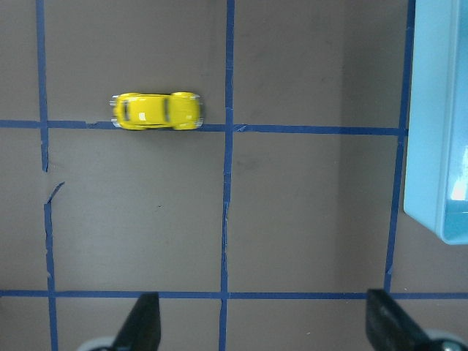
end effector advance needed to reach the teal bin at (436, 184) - 24.6 cm
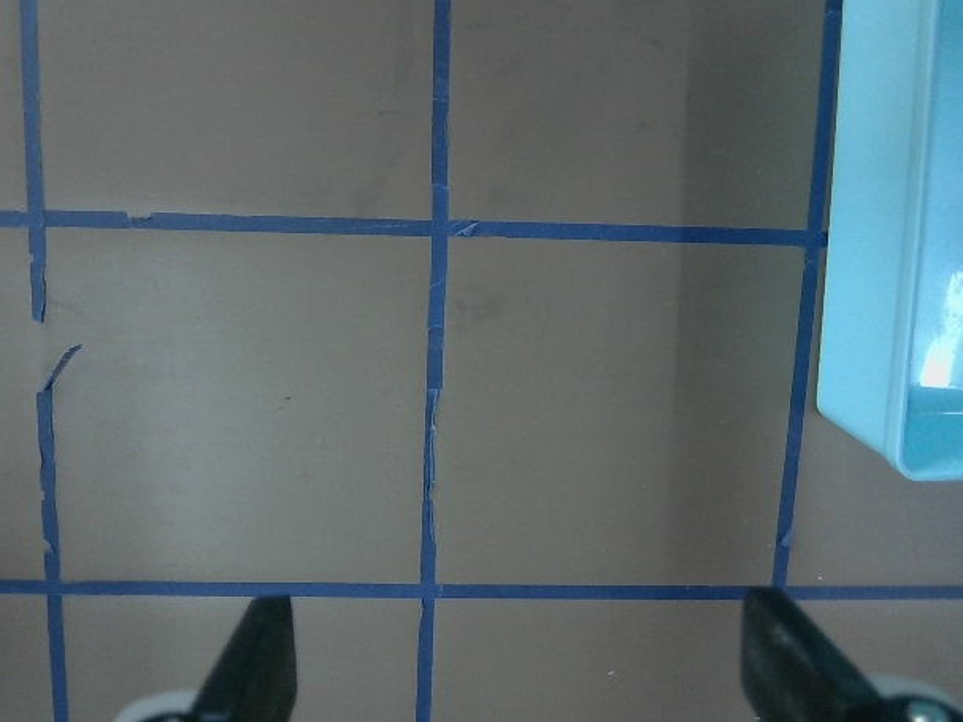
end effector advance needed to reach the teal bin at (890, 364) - 24.5 cm
